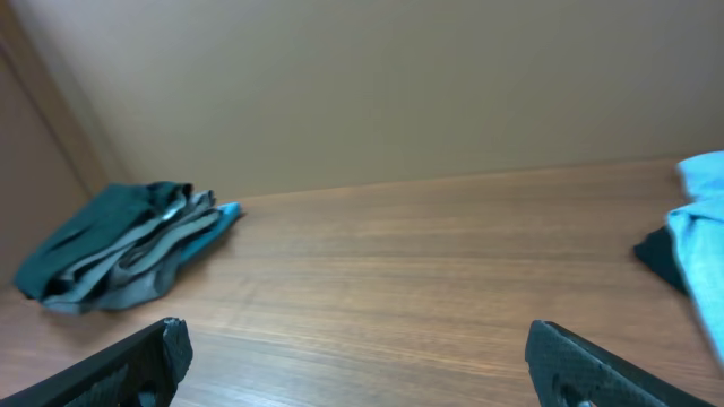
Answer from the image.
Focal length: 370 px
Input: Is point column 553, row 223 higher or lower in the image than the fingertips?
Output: Higher
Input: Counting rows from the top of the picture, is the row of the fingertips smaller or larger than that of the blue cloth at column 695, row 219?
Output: Larger
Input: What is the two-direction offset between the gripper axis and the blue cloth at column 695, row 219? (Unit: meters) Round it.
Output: 0.30 m right; 0.08 m down
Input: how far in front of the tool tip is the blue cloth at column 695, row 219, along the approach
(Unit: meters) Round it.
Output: About 0.22 m
